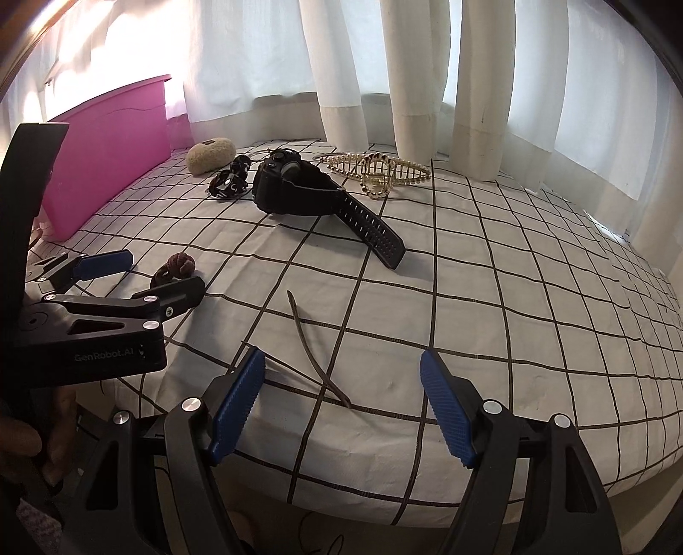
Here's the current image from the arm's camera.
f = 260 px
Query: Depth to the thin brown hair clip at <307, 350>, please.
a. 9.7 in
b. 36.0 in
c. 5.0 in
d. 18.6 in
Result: c. 5.0 in
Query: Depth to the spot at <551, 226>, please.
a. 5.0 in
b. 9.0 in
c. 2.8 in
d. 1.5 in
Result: b. 9.0 in
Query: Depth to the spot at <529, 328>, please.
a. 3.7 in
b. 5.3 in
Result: b. 5.3 in
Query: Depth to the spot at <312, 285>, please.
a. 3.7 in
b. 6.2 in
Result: b. 6.2 in
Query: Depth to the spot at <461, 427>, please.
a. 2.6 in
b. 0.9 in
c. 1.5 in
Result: a. 2.6 in
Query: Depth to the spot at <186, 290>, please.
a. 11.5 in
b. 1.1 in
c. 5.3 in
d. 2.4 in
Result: c. 5.3 in
